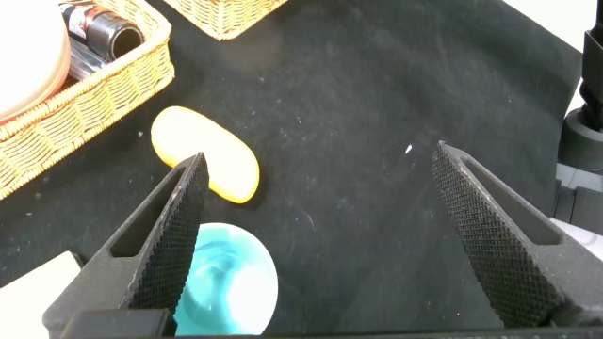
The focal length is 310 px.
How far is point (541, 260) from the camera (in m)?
0.073
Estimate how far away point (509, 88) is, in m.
0.492
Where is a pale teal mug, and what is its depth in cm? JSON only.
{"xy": [227, 304], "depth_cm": 25.9}
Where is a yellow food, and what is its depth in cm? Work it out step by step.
Location: (187, 135)
Opposite edges: (154, 121), (258, 183)
Apparent span = sqrt((258 - 154)^2 + (183 - 121)^2) = 121 px
Real span ≈ 11.2 cm
Distance from the camera = focal length * real span / apparent span = 310 * 11.2 / 121 = 28.7 cm
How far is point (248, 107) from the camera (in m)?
0.360
